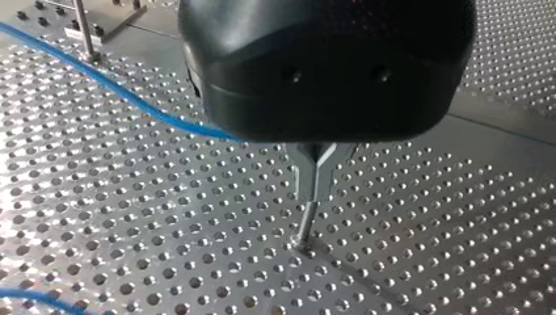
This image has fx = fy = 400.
If I'm looking through this camera, how far away is the spot at (12, 88)?
Answer: 388 millimeters.
If I'm looking through this camera, how far away is the spot at (476, 139)?
Answer: 420 millimeters.
If I'm looking through this camera, how far away is the spot at (181, 61)?
Answer: 453 millimeters.
If I'm looking through this camera, how far away is the spot at (358, 166)?
Answer: 372 millimeters.
If I'm looking through this camera, how far away is the spot at (110, 221)?
Answer: 301 millimeters.
If I'm looking through this camera, how far away is the spot at (148, 281)?
Answer: 274 millimeters.
Can you tell if the spot at (67, 261) is more than 100 millimeters away from the camera? (yes/no)
Answer: Yes.
Please determine how far apart the spot at (476, 139) and the spot at (148, 281) are.
Answer: 346 millimeters.
